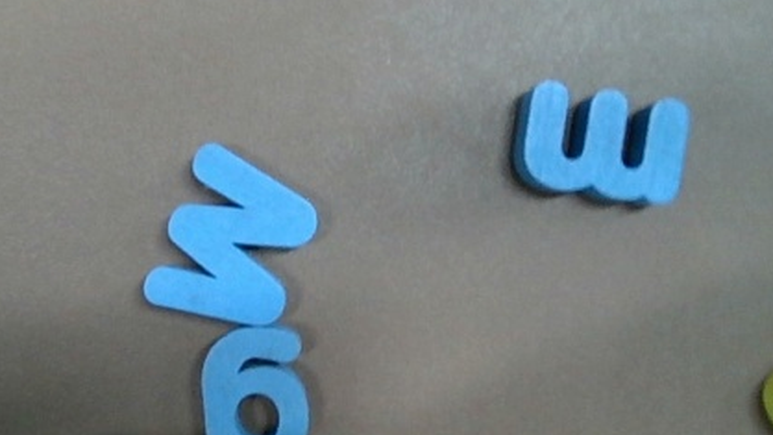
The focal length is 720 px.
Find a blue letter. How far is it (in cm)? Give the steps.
Pixel: (235, 376)
Opposite edges: (204, 402), (306, 395)
Size in pixels = √((306 − 204)² + (402 − 395)²) = 102 px
Actual size ≈ 2.3 cm
Depth = focal length × actual size ÷ size in pixels = 720 × 2.3 ÷ 102 = 16.2 cm
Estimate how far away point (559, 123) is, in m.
0.161
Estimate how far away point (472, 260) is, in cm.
16.9
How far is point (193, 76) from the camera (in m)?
0.168
